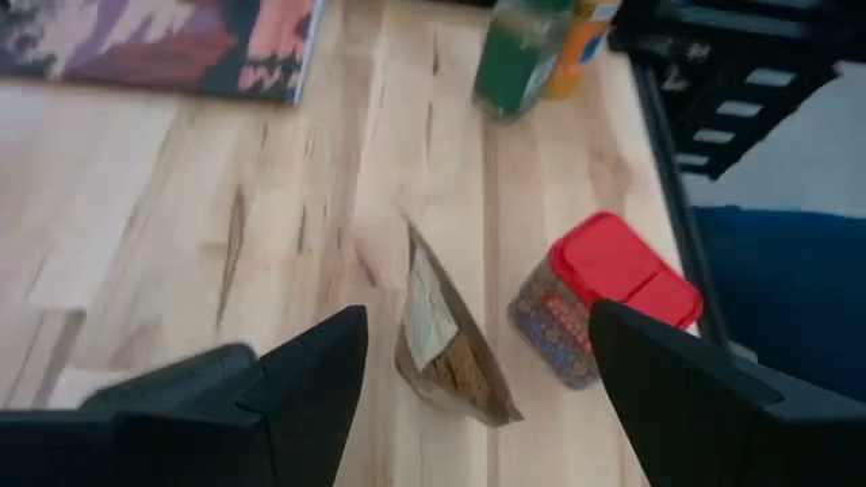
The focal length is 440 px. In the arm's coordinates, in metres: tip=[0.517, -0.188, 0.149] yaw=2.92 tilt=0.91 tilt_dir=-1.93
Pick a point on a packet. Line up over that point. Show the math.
Packet: pixel (443, 357)
Going straight down, the gripper lands at: (409, 425)
Gap right in the picture ≈ 0.004 m
Gap up in the picture ≈ 0.011 m
Picture right, in the arm's axes = (cos(yaw), sin(yaw)) = (cos(2.92), sin(2.92)) = (-0.976, 0.220)
Picture up, in the arm's axes = (-sin(yaw), cos(yaw)) = (-0.220, -0.976)
Move = gap right × picture right + gap up × picture up = 0.004 × (-0.976, 0.220) + 0.011 × (-0.220, -0.976) = (-0.006, -0.010) m
Target = tip + move = (0.517, -0.188) + (-0.006, -0.010) = (0.511, -0.198) m
Length of the move = √((-0.006)² + (-0.010)²) = 0.012 m
Lined up to begin with (within 0.02 m)? 0.012 < 0.02, so yes
